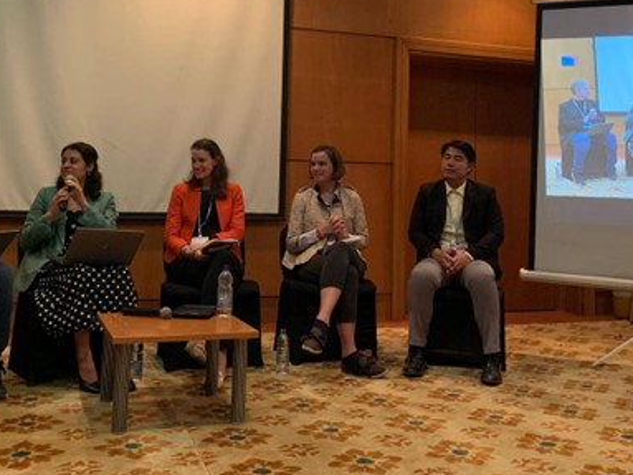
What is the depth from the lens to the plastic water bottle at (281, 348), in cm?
364.8
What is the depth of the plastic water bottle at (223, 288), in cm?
330.3
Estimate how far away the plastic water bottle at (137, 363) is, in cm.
346.1
